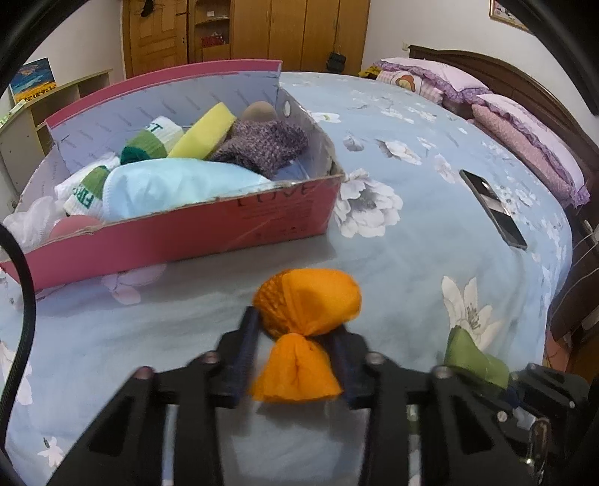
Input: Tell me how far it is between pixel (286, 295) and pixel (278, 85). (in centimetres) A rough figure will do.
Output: 22 centimetres
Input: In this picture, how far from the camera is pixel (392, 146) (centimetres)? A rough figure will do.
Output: 25 centimetres
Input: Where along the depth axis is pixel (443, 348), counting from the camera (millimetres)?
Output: 118 millimetres
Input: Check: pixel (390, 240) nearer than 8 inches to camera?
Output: yes
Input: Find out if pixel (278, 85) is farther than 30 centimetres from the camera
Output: no
